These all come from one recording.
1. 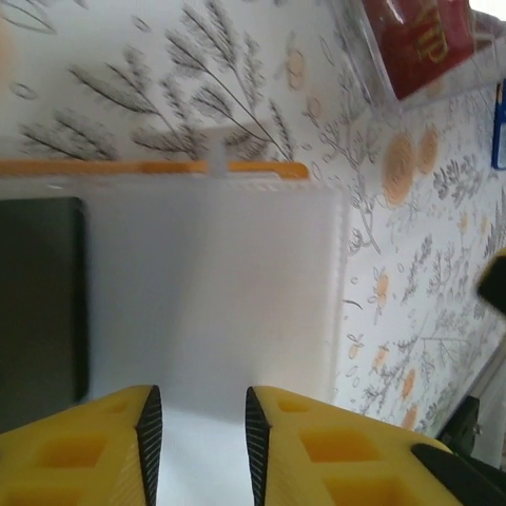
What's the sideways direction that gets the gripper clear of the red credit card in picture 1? Left.
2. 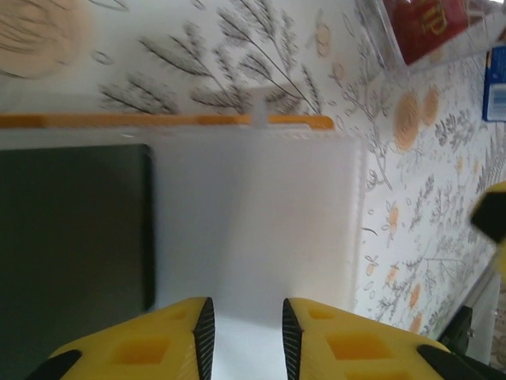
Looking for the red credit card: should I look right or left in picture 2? Right.
